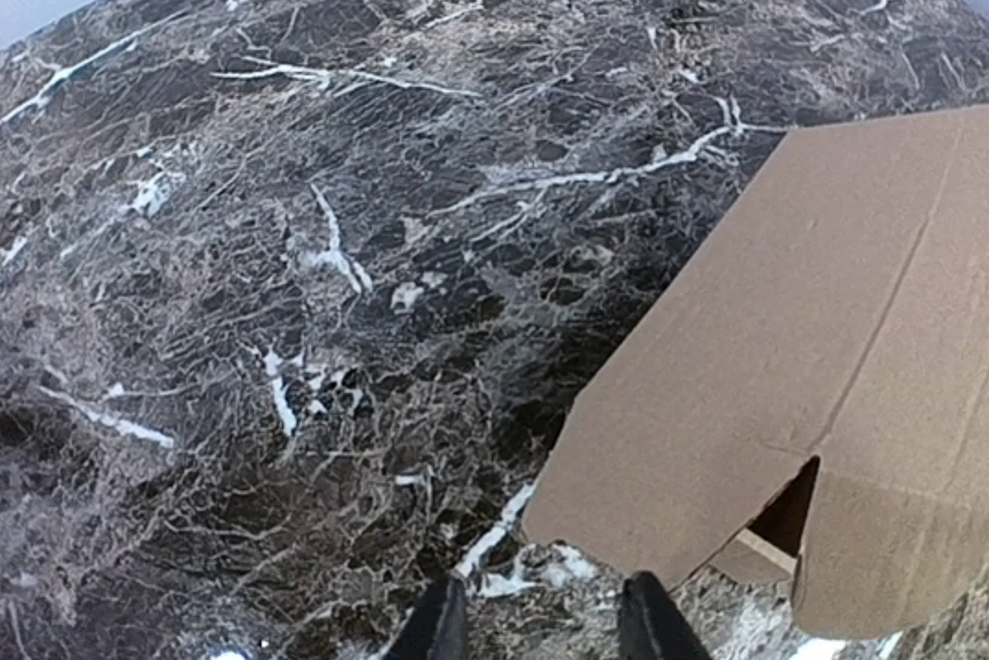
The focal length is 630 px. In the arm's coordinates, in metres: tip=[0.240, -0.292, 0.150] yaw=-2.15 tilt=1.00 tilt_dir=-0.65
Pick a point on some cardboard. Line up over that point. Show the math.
Cardboard: pixel (820, 415)
Spot straight below the gripper: (508, 620)
Gap right in the image ≈ 0.070 m
Gap up in the image ≈ 0.041 m
Image right, in the arm's axes = (cos(yaw), sin(yaw)) = (cos(-2.15), sin(-2.15)) = (-0.547, -0.837)
Image up, in the arm's axes = (-sin(yaw), cos(yaw)) = (0.837, -0.547)
Move = gap right × image right + gap up × image up = 0.070 × (-0.547, -0.837) + 0.041 × (0.837, -0.547) = (-0.004, -0.081) m
Goal = tip + move = (0.240, -0.292) + (-0.004, -0.081) = (0.236, -0.373) m
Distance to move = √((-0.004)² + (-0.081)²) = 0.081 m
Lined up before moving (within 0.02 m)? 0.081 ≥ 0.02, so no
